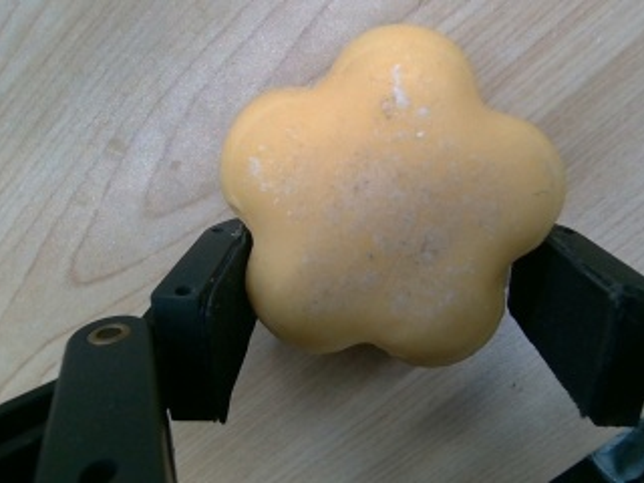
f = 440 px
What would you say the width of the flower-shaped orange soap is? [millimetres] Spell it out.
Fifty-three millimetres
